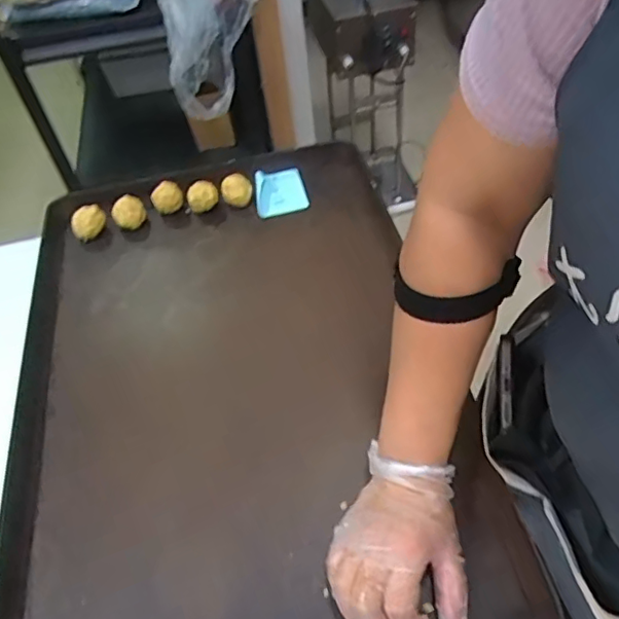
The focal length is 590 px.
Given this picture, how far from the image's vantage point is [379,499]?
0.454 m

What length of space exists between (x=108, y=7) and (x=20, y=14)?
0.227m

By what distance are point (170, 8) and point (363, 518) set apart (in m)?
1.077

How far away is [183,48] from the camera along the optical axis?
1164 mm

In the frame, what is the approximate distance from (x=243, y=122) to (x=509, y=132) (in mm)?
1265

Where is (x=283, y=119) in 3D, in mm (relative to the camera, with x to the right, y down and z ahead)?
(-70, -513, 1577)

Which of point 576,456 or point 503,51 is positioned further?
point 576,456

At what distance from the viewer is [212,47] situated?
3.976 feet

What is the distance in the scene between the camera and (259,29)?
4.150 ft

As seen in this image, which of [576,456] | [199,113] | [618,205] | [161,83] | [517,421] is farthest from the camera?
[161,83]

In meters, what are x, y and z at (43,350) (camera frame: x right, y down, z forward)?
(-0.277, 0.042, 0.625)

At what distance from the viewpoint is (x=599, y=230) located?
0.250m

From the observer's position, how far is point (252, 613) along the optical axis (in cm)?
45.8

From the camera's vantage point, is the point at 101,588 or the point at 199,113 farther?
the point at 199,113

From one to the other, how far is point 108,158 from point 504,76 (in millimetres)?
1508

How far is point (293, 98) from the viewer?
5.022 ft

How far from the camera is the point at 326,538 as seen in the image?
48.6 cm

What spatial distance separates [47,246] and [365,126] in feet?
4.944

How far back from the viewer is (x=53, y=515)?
0.523 meters

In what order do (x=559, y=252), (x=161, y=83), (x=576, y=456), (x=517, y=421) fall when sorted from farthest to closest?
(x=161, y=83), (x=517, y=421), (x=576, y=456), (x=559, y=252)

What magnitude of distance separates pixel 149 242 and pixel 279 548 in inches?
16.43

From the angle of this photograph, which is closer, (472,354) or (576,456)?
(576,456)

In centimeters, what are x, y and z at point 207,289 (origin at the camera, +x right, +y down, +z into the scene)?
(-12.0, -2.4, 69.5)
